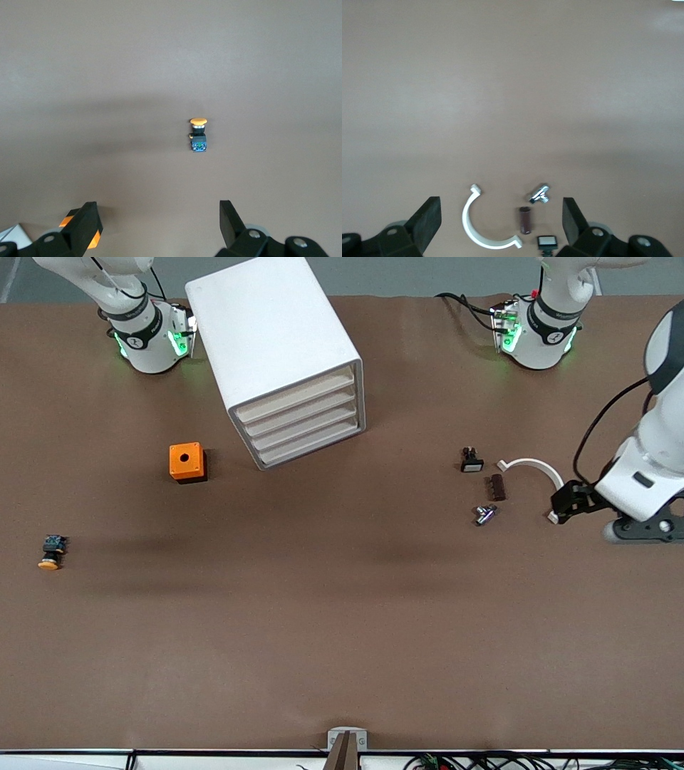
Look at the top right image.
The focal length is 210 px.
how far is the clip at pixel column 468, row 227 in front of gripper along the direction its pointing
13.9 inches

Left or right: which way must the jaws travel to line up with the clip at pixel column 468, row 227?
Left

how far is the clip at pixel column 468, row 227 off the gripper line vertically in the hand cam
Down: 8.6 inches

